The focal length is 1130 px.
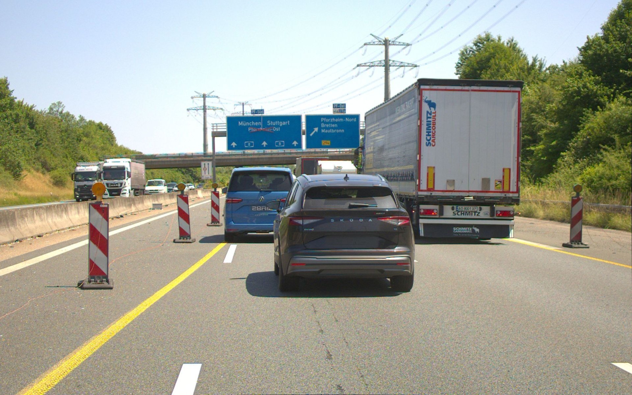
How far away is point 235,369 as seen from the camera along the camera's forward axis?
30.1ft

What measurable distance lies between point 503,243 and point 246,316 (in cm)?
1640

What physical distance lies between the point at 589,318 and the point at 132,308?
17.4 ft

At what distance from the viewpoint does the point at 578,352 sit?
10.0 m

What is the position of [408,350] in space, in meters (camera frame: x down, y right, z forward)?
(1.40, 0.84, 10.13)

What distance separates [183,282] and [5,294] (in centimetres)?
284

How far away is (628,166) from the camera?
5079 cm

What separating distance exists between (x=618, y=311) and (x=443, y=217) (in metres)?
15.9

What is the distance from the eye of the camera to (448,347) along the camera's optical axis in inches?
408

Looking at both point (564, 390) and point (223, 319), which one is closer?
point (564, 390)

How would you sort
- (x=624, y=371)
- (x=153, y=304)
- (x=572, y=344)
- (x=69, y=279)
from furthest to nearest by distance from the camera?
(x=69, y=279)
(x=153, y=304)
(x=572, y=344)
(x=624, y=371)

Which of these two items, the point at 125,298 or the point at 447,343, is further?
the point at 125,298

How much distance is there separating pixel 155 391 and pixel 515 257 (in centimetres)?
1565

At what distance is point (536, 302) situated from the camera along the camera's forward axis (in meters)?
14.2

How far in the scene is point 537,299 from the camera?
1491cm

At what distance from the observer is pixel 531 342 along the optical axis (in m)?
10.8

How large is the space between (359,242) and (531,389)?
19.8 ft

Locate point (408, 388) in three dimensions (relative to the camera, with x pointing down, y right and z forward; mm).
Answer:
(1424, 700, 8308)

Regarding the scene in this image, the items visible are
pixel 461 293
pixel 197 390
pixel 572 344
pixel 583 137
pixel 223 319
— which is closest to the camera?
pixel 197 390

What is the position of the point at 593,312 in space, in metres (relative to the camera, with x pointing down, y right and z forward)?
(1.40, 3.31, 13.37)

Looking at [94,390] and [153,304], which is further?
[153,304]

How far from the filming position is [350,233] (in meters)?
14.2

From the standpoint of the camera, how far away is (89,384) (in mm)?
8428
